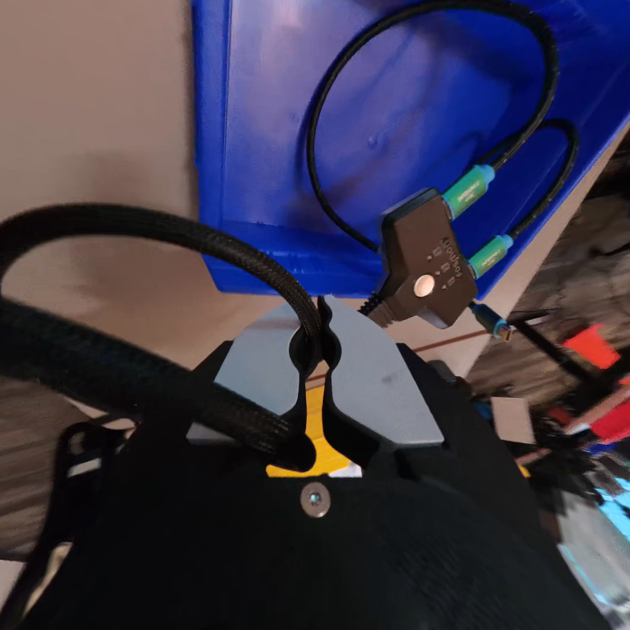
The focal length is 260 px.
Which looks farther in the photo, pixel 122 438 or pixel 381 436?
pixel 122 438

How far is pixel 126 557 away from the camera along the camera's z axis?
0.140 feet

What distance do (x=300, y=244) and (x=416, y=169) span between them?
0.149m

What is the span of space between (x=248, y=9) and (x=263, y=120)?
0.060m

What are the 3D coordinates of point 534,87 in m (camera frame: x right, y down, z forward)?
(0.204, -0.212, 0.245)

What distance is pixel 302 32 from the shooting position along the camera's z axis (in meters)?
0.190

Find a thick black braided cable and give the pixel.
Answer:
[238,248]

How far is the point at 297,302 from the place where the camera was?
3.80 inches

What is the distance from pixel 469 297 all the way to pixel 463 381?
44.9 centimetres

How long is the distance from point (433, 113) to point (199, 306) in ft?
1.040

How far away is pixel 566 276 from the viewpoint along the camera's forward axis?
6.080 feet

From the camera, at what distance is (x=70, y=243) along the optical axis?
9.28 inches

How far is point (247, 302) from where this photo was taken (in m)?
0.337

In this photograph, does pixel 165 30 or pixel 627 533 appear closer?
pixel 165 30

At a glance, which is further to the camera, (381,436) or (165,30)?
(165,30)

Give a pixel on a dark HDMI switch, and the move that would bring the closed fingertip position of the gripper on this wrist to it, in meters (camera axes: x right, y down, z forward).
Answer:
(426,259), offset (0.074, -0.029, 0.032)

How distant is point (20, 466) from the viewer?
157.2cm

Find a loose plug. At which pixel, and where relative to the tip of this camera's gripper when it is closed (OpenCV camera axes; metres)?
(494, 325), offset (0.149, 0.017, 0.076)

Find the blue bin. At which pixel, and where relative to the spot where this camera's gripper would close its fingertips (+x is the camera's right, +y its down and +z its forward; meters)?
[272,136], offset (-0.036, -0.144, 0.080)

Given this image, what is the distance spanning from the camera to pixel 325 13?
187 millimetres

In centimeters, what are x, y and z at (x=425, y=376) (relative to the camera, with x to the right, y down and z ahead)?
(3.4, 1.9, 8.2)
